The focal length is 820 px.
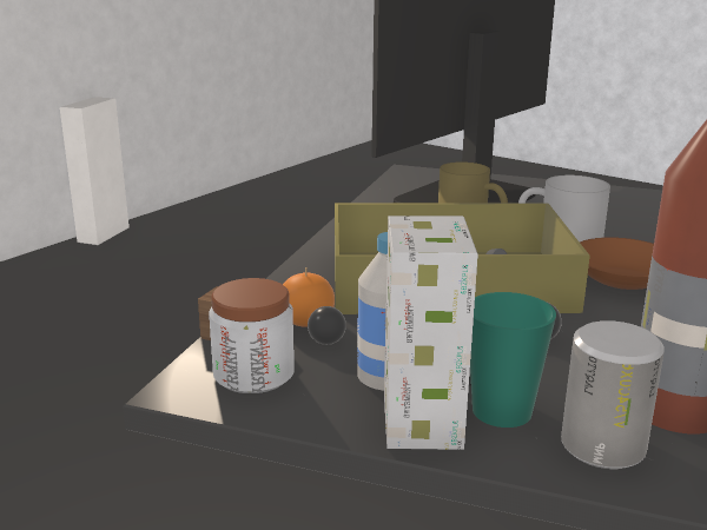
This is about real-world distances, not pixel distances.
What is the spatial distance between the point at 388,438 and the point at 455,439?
0.06 metres

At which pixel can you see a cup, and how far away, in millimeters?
(508, 356), 725 millimeters

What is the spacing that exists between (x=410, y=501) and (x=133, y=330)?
1200 millimetres

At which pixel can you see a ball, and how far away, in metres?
(326, 325), 0.889 metres

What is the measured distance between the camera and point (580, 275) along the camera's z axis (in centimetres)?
97.4

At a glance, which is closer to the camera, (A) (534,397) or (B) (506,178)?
(A) (534,397)

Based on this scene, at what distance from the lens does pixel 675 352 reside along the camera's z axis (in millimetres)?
734

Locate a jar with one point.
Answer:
(251, 335)

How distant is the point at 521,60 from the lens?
1.43 meters

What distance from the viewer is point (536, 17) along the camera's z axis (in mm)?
1431

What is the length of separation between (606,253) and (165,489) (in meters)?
1.23

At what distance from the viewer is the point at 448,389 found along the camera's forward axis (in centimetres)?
70.7

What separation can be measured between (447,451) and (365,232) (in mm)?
481

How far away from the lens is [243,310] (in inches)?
30.67

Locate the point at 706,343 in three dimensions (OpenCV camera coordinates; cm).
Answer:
(31.1, 6.9, 72.0)

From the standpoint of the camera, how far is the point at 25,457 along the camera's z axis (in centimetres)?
202.1

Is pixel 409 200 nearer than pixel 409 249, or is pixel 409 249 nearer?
pixel 409 249

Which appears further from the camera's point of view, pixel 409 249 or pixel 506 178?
pixel 506 178

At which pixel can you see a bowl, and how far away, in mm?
(620,262), 1126 mm

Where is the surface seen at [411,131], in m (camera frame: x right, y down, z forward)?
(0.087, -0.199, 1.223)

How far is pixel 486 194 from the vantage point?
1185 millimetres
